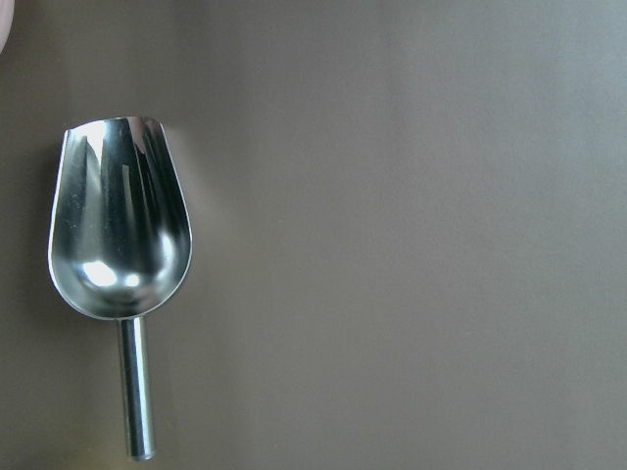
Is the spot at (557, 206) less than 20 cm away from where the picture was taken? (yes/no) no
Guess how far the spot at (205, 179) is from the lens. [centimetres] 34.5 cm
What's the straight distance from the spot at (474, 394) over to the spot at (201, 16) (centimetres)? 36.2 cm
